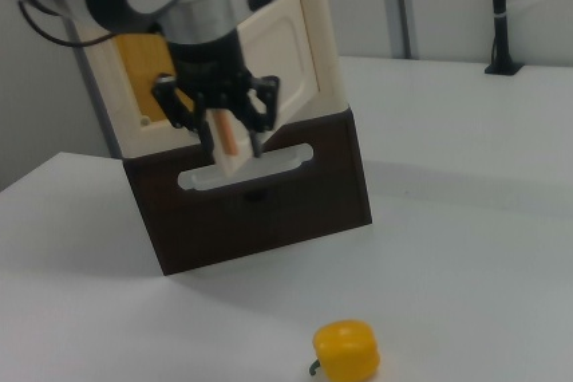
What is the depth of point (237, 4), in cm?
81.2
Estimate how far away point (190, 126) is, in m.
0.93
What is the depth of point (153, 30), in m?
0.81
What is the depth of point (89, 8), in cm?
68.0
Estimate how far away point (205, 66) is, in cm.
83.6
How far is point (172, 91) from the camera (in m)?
0.90
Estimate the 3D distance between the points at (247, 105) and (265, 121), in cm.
2.9
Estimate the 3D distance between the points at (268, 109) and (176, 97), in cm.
10.6
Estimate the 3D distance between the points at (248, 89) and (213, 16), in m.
0.11
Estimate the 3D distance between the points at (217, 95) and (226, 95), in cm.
1.7
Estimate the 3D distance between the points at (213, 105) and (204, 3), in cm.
14.9
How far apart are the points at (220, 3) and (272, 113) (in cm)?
14.9
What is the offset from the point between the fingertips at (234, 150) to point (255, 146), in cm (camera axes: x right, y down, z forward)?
2.8, -0.2, -2.3
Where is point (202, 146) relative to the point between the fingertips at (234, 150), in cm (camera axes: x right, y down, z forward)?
-3.4, -0.3, -1.7
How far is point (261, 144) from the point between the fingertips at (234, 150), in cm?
4.2
